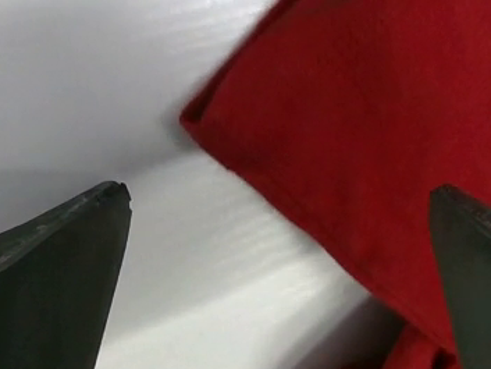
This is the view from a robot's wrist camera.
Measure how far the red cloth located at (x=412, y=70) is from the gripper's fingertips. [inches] 2.3
